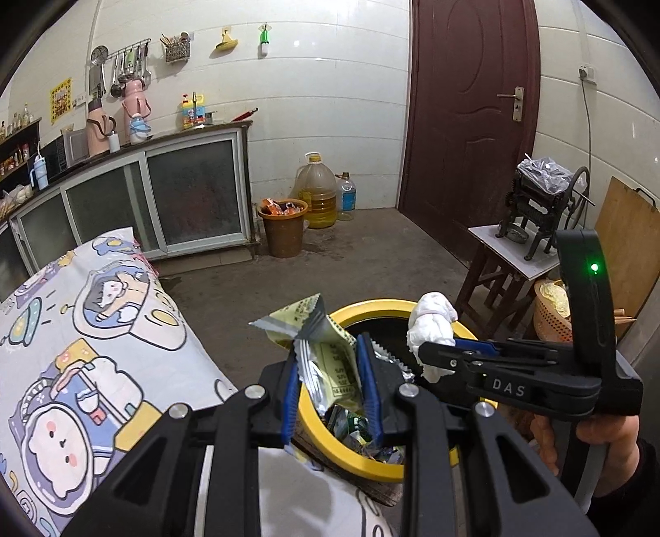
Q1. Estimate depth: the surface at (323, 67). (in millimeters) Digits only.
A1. 1239

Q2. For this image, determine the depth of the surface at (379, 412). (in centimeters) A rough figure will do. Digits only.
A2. 7

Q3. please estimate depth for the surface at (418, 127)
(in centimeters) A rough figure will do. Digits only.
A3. 150

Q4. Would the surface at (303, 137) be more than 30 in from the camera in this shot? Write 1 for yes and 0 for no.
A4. 1

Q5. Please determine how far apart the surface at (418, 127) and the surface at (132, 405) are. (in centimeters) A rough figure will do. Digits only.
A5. 200

